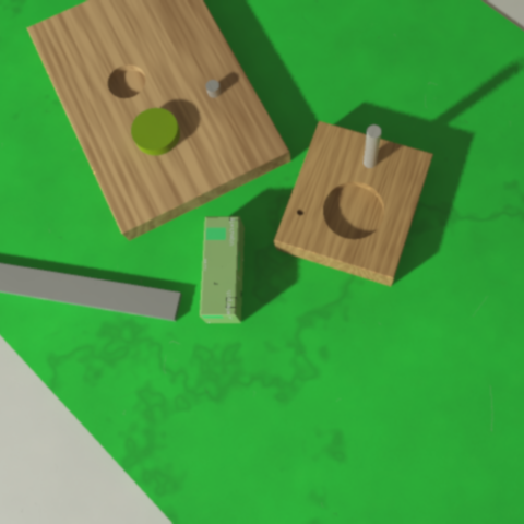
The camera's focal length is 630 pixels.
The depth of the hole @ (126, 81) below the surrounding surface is 0.6 centimeters.
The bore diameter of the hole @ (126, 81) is 2.4 centimeters.
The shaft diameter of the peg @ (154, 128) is 2.8 centimeters.
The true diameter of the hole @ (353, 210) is 3.5 centimeters.
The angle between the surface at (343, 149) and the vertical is 90 degrees.
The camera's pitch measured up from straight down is 18 degrees.
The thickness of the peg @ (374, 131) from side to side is 0.8 centimeters.
